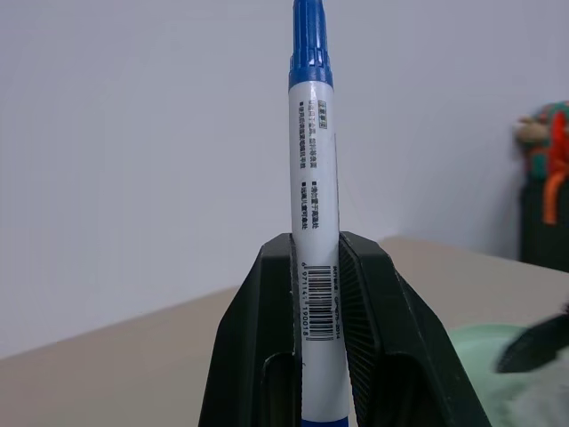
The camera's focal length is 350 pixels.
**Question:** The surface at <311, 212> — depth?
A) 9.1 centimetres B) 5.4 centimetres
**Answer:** A

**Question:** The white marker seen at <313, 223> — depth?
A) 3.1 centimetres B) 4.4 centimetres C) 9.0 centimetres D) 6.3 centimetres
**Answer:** C

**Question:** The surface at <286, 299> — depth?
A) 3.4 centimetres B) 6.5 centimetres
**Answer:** B

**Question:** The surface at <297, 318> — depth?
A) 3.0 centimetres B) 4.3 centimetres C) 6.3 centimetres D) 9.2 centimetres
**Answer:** C

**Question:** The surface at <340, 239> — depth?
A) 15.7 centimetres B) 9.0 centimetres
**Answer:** B

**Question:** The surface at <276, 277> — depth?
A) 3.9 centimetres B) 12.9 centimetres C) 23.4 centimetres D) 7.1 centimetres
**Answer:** D

